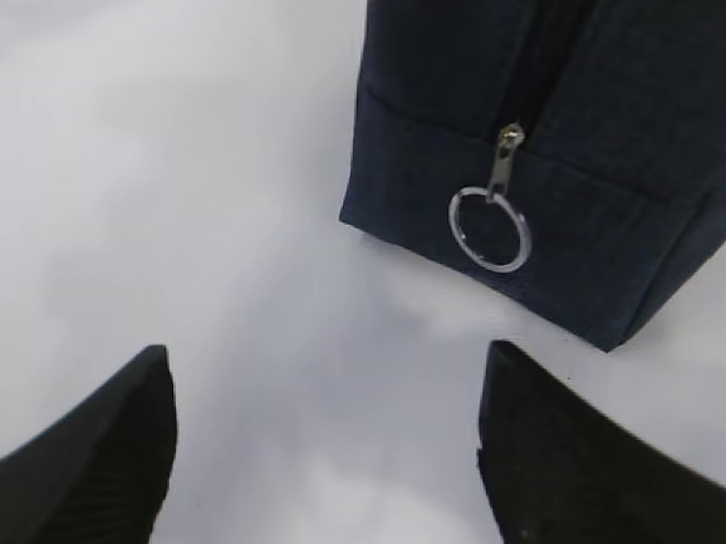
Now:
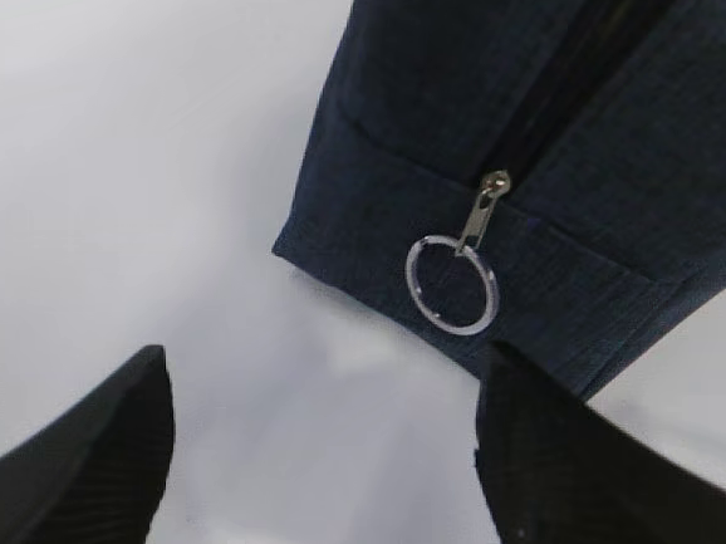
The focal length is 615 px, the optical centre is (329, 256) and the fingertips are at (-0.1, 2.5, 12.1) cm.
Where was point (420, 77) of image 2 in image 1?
[428, 53]
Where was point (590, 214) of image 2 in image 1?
[597, 151]
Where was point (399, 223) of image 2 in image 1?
[436, 181]
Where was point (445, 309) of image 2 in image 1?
[491, 251]
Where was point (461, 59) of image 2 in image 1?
[459, 34]
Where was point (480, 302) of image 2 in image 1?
[516, 241]
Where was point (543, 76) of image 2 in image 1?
[529, 38]
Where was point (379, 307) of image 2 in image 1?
[437, 257]
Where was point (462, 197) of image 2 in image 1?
[484, 151]
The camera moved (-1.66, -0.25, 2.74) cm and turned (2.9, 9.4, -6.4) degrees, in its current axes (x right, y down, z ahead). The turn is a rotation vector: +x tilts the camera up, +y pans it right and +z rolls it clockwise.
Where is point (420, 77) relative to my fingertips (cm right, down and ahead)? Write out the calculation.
Match in image 1: (428, 53)
Lens distortion: small
Corrected for the turn = (428, 53) rotated by (-2.9, -9.4, 6.4) degrees = (345, 96)
Shift in x = 345 - 420 = -75 px
Pixels from centre = 345 - 329 = 16 px
Depth = (focal length · move right - pixels from centre · move ahead) / shift = (615 · (-1.66) - 16 · 2.74) / (-75) = (-1020.9 - 43.84) / (-75) = -1064.74 / (-75) = 14.2 cm
Right of the camera = (x - centre x) · depth / focal length = (420 - 329) · 14.2 / 615 = 2.1 cm
Down from the camera = (y - centre y) · depth / focal length = (77 - 256) · 14.2 / 615 = -4.1 cm
From the fingertips = (right, down, depth) - fingertips = (2.1, -4.1, 14.2) - (-0.1, 2.5, 12.1) = (2.2, -6.6, 2.1) cm
Between the fingers? no
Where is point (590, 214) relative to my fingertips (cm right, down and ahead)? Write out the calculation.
Match in image 1: (597, 151)
Lens distortion: small
Corrected for the turn = (597, 151) rotated by (-2.9, -9.4, 6.4) degrees = (490, 211)
Shift in x = 490 - 590 = -100 px
Pixels from centre = 490 - 329 = 161 px
Depth = (focal length · move right - pixels from centre · move ahead) / shift = (615 · (-1.66) - 161 · 2.74) / (-100) = (-1020.9 - 441.14) / (-100) = -1462.04 / (-100) = 14.6 cm
Right of the camera = (x - centre x) · depth / focal length = (590 - 329) · 14.6 / 615 = 6.2 cm
Down from the camera = (y - centre y) · depth / focal length = (214 - 256) · 14.6 / 615 = -1.0 cm
From the fingertips = (right, down, depth) - fingertips = (6.2, -1.0, 14.6) - (-0.1, 2.5, 12.1) = (6.3, -3.5, 2.5) cm
Between the fingers? no
